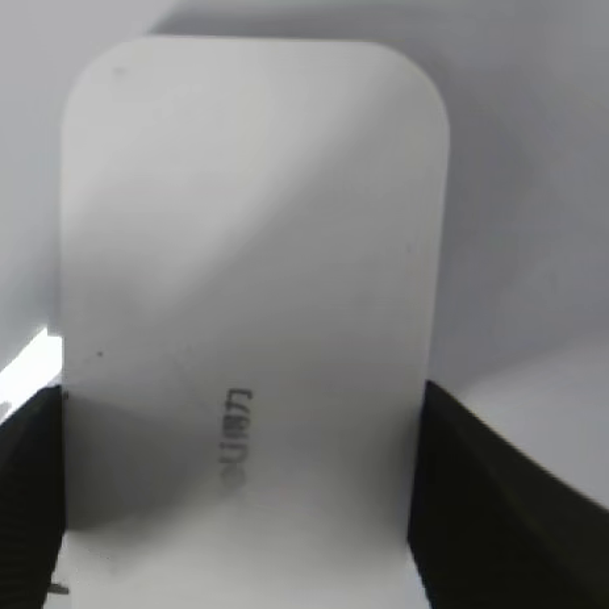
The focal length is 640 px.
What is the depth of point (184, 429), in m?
0.114
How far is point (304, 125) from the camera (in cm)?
10.5
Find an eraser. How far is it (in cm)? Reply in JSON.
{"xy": [250, 263], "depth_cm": 10.9}
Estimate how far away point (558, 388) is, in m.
0.147
